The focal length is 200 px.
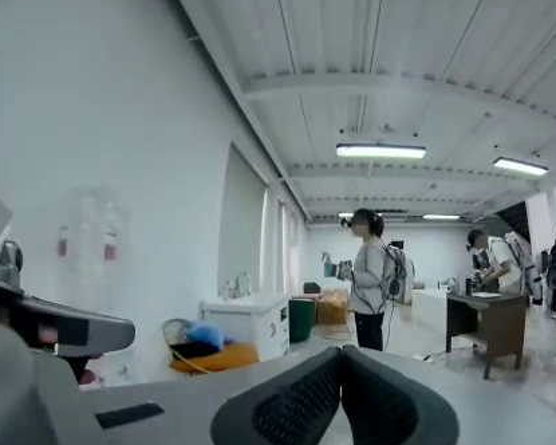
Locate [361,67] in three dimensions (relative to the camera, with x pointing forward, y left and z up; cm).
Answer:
(163.8, -68.7, 153.6)

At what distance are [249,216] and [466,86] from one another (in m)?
3.260

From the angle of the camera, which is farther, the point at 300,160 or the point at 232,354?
the point at 300,160

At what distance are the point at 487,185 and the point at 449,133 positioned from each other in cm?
229.4

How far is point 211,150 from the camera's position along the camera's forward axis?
189.3cm

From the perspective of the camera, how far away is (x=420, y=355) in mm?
1704

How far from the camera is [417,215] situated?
169.05 inches

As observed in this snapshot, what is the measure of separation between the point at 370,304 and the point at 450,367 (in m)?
1.375

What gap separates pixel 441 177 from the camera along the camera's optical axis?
3042mm

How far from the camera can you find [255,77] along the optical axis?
1.976 metres

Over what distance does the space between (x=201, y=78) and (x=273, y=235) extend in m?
2.720

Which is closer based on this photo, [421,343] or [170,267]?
[170,267]

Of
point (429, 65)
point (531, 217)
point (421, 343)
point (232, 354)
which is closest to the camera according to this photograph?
point (232, 354)

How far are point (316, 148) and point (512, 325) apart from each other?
3.457 meters

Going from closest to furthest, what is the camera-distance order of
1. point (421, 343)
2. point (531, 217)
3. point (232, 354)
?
point (232, 354)
point (421, 343)
point (531, 217)

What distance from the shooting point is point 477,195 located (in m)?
3.380

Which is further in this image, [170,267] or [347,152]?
[347,152]

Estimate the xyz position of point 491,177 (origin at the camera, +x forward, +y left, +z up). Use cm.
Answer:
(264.5, -417.5, 110.8)

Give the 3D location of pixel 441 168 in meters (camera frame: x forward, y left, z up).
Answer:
(3.018, -3.013, 1.160)

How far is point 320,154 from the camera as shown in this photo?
3.395 meters

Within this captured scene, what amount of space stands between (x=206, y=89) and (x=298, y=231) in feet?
12.343

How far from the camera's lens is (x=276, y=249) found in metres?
4.051

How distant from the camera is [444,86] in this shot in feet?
4.683
